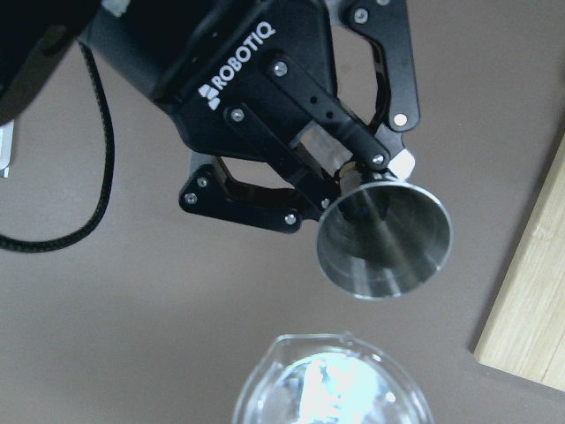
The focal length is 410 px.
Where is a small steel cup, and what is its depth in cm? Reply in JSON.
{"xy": [384, 239], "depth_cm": 17.8}
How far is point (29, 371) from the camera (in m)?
0.511
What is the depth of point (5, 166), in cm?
47.2
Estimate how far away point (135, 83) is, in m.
0.169
